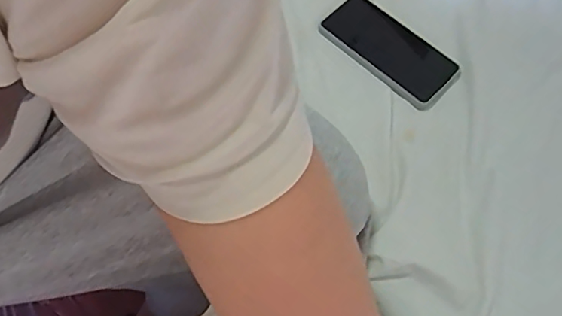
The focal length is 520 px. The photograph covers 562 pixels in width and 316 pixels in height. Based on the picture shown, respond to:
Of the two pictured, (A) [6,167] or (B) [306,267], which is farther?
(A) [6,167]

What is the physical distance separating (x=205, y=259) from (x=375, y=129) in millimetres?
388

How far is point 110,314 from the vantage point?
0.857 metres

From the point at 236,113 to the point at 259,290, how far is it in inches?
3.35

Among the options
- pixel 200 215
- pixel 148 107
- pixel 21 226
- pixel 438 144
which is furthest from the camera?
pixel 438 144

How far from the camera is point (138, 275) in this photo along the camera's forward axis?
429 mm

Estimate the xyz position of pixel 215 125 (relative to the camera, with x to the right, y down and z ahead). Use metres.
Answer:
(-0.025, -0.012, 0.197)

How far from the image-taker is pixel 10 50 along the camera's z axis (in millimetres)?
197

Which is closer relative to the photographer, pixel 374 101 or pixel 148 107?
pixel 148 107

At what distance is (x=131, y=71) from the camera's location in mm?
175

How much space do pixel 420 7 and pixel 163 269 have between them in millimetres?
438

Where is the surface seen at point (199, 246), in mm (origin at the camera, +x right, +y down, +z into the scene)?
(-37, 40, 233)

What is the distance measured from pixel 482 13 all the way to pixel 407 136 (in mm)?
196

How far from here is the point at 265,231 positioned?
0.713ft

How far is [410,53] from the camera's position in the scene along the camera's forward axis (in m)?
0.629

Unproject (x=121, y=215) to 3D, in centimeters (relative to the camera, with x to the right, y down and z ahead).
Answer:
(-12.5, 4.5, 39.9)

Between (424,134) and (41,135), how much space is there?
39.8 cm

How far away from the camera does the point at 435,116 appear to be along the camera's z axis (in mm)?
601

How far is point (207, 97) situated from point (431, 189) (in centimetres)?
42.2

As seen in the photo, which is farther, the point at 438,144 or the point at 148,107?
the point at 438,144

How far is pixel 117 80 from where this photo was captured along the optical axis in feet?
0.585

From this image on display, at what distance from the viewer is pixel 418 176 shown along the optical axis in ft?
1.873

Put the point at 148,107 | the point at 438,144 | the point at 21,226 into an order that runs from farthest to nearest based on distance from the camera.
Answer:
the point at 438,144, the point at 21,226, the point at 148,107
